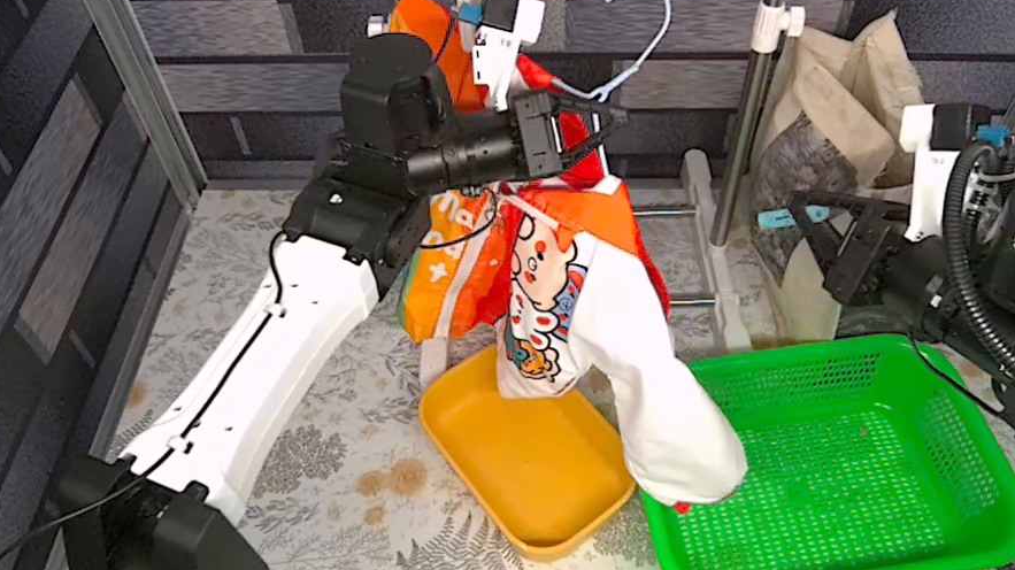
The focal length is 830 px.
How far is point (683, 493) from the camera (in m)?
0.80
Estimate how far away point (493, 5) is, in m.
0.63
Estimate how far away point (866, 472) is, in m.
0.94
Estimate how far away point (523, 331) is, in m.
0.80
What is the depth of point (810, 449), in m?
0.96
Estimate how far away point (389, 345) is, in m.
1.05
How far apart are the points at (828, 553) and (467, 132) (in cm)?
60.3
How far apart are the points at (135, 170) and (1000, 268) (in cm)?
105.2
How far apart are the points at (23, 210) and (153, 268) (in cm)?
31.3
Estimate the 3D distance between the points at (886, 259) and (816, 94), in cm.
47.0
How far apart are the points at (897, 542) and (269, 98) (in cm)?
95.8
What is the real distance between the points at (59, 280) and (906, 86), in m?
1.01
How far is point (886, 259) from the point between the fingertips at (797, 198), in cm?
10.4
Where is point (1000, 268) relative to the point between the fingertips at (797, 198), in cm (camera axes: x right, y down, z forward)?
6.7, 5.2, -16.6
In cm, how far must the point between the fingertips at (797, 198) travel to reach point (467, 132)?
25.7
